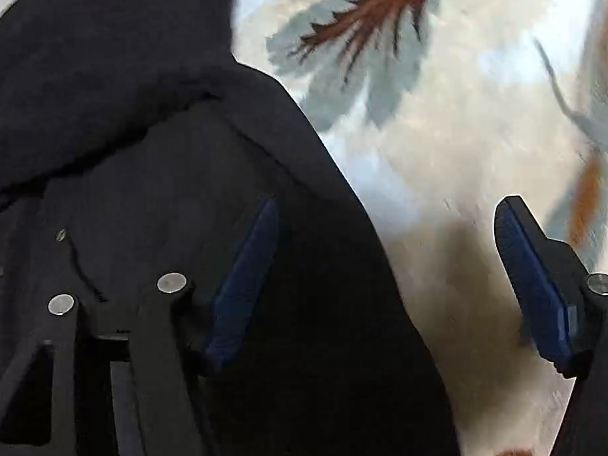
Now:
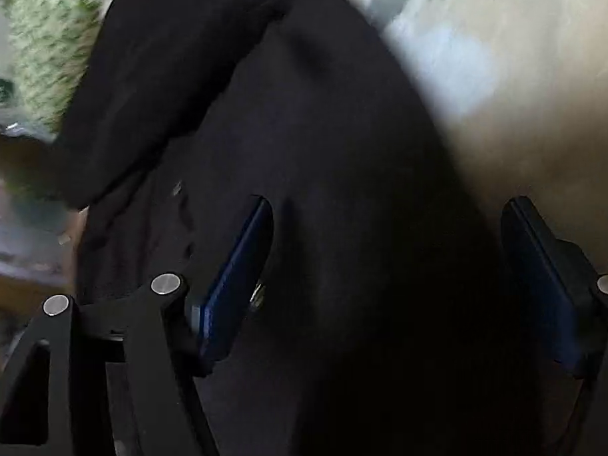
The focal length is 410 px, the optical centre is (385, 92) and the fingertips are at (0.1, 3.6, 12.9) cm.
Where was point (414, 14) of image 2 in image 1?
[346, 135]
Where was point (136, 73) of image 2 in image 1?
[40, 104]
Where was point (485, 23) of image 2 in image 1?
[413, 167]
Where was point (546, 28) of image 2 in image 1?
[468, 187]
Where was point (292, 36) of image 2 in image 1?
[226, 121]
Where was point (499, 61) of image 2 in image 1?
[420, 204]
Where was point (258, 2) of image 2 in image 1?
[196, 79]
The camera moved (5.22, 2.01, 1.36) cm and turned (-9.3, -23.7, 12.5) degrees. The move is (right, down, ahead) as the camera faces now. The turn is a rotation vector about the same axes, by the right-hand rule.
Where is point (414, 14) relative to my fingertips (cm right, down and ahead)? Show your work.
Match in image 1: (346, 135)
Lens distortion: small
Without the rotation = (346, 135) rotated by (9.3, 23.7, -12.5) degrees = (523, 57)
Parallax in x = 523 - 414 = 109 px
Pixels from centre = 523 - 385 = 138 px
Depth = (focal length * move right - pixels from centre * move ahead) / parallax = (410 * 5.22 - 138 * 1.36) / 109 = (2140.2 - 187.68) / 109 = 1952.52 / 109 = 17.9 cm
Right of the camera = (x - centre x) * depth / focal length = (414 - 385) * 17.9 / 410 = 1.3 cm
Down from the camera = (y - centre y) * depth / focal length = (14 - 92) * 17.9 / 410 = -3.4 cm
From the fingertips = (right, down, depth) - fingertips = (1.3, -3.4, 17.9) - (0.1, 3.6, 12.9) = (1.2, -7.0, 5.0) cm
Would closing now pinch that exact spot? no
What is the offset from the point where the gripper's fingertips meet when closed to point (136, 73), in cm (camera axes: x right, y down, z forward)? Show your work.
Match in image 1: (40, 104)
Lens distortion: too large to triangulate
Depth by eye: about 23.4 cm
Right of the camera: about -16.5 cm
Down from the camera: about -1.3 cm
From the fingertips = (right, down, depth) - fingertips = (-16.5, -1.3, 23.4) - (0.1, 3.6, 12.9) = (-16.6, -4.9, 10.5) cm
Would closing now pinch that exact spot? no
